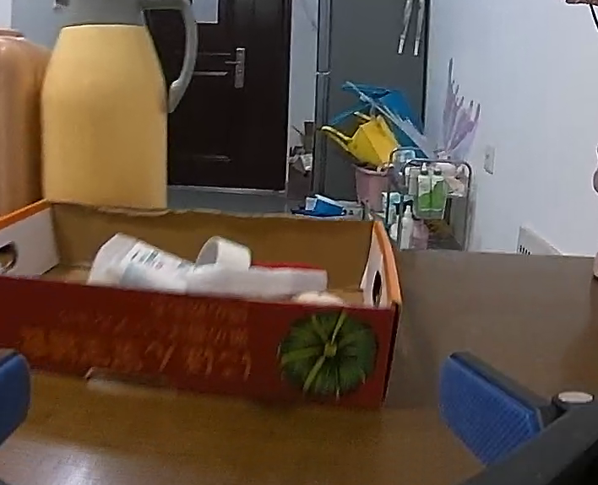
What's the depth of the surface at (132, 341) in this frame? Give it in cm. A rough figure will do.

Approx. 37 centimeters

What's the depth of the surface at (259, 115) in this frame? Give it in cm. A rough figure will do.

Approx. 474 centimeters

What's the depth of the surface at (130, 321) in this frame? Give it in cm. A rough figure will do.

Approx. 37 centimeters

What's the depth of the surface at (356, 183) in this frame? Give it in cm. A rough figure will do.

Approx. 315 centimeters

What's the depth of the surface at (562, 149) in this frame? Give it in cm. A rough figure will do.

Approx. 137 centimeters

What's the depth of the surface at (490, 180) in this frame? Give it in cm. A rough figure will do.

Approx. 193 centimeters

